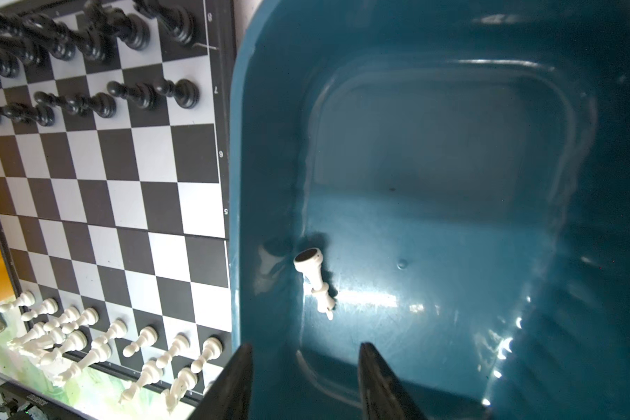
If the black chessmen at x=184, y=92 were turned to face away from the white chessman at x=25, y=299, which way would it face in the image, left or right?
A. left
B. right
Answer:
B. right
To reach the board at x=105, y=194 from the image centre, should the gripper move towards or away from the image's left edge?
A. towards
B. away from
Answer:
A. towards
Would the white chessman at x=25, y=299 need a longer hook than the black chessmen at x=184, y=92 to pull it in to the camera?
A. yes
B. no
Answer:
A. yes
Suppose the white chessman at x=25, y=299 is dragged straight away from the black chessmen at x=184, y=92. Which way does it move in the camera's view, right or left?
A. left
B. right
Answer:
A. left
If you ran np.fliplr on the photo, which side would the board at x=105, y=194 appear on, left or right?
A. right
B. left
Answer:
A. right
